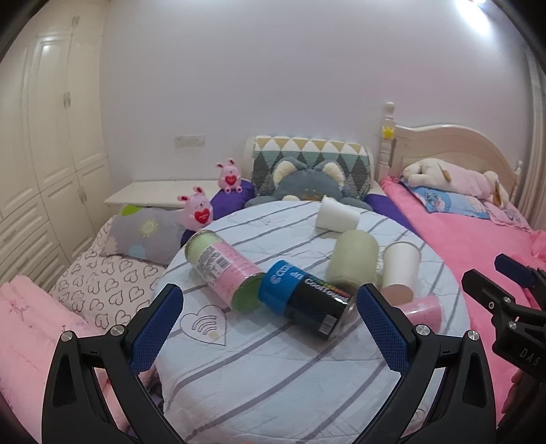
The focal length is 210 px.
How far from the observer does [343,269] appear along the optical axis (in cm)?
26.3

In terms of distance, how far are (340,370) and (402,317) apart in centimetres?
17.2

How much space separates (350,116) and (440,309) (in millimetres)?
1204

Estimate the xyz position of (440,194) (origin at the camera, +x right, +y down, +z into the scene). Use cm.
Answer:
(96.5, -16.6, 88.0)

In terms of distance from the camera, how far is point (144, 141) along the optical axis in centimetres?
132.9

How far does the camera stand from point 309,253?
38.2 centimetres

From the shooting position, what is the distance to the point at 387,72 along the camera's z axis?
2.847 ft

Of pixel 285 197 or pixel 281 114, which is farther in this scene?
pixel 281 114

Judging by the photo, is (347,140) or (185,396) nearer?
(185,396)

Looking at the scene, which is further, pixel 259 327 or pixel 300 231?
pixel 300 231

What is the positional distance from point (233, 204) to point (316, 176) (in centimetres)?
42.3

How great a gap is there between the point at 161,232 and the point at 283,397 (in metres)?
0.985

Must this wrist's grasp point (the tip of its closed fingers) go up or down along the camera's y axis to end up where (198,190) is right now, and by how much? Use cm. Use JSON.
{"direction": "up", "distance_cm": 14.7}

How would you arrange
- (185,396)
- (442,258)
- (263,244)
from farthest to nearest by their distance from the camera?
(442,258) > (263,244) > (185,396)

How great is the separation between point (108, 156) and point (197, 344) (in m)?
1.961

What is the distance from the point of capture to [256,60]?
968 millimetres

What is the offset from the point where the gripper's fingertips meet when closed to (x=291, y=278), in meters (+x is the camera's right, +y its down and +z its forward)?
(0.028, 0.030, 0.114)

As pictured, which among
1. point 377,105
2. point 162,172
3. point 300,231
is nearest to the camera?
point 300,231

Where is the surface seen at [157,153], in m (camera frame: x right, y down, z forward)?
(-0.838, -0.533, 1.372)

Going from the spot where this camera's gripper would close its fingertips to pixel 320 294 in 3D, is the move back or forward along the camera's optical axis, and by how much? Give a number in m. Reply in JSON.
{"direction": "forward", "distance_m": 0.094}

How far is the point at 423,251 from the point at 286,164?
0.796 meters

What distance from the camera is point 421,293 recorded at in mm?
270

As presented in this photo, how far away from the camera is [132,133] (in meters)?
1.299

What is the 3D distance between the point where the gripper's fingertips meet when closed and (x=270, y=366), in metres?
0.142

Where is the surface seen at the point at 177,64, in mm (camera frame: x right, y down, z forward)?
(-608, -1070, 1002)

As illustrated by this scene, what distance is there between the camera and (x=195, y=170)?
141.1cm

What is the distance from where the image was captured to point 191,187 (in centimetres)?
134.4
